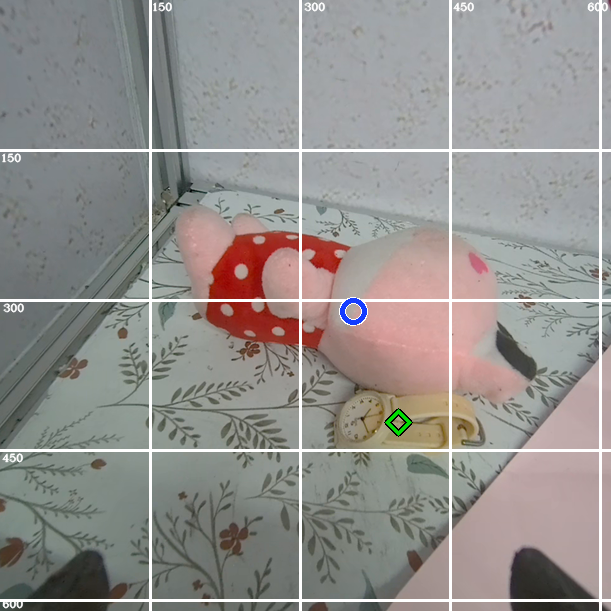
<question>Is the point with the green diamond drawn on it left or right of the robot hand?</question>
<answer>Right.</answer>
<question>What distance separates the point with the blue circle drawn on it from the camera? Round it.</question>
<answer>About 20 centimeters.</answer>
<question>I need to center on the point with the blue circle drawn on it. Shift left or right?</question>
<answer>Right.</answer>
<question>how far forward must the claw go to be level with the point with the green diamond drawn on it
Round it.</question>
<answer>About 11 centimeters.</answer>
